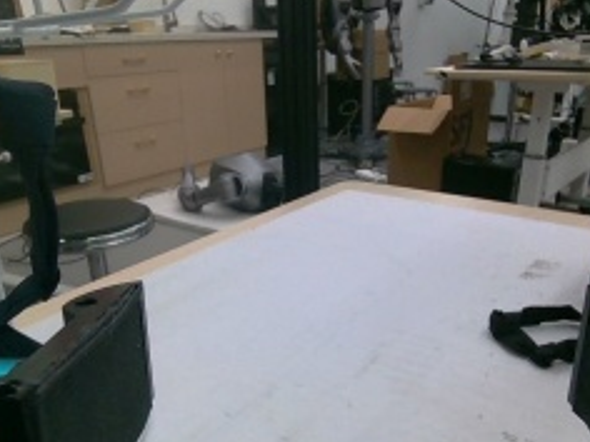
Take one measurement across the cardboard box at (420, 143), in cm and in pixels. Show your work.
Actual span ≈ 25.7 cm
Endpoints: (388, 143), (448, 143)
Span in pixels = 448 − 388 = 60 px
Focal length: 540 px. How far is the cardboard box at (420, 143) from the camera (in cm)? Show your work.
Depth = focal length × actual span ÷ span in pixels = 540 × 25.7 ÷ 60 = 231.3 cm
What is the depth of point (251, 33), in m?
3.384
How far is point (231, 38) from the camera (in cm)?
326.3
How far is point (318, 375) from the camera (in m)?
0.348
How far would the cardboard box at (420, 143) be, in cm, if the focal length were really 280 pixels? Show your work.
Depth = focal length × actual span ÷ span in pixels = 280 × 25.7 ÷ 60 = 119.9 cm
